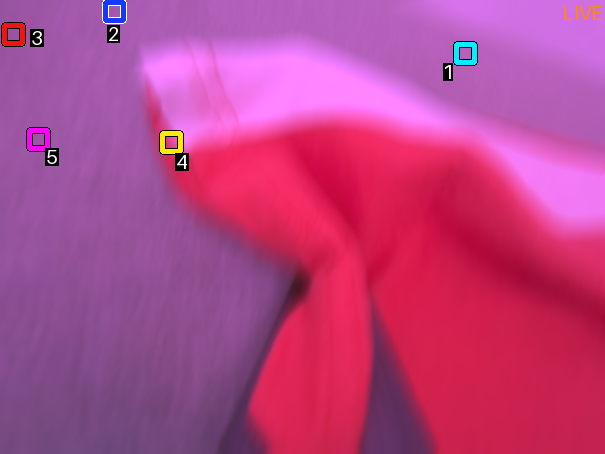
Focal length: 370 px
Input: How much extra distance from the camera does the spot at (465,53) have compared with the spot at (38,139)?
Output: I'd say 0.120 m.
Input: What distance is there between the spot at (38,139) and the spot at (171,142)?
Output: Around 0.035 m, point to point.
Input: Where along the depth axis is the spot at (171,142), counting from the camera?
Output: It's roughly 0.109 m from the lens.
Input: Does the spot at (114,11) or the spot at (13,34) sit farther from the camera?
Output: The farther one is the spot at (114,11).
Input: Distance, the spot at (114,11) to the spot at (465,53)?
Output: Best guess: 0.189 m.
